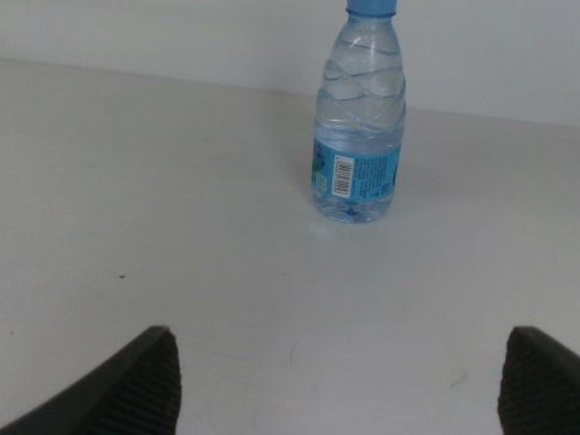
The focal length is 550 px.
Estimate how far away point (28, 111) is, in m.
0.55
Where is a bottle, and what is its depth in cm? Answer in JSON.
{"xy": [361, 106], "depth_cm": 37.5}
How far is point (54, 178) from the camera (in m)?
0.45
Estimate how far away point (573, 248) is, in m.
0.42
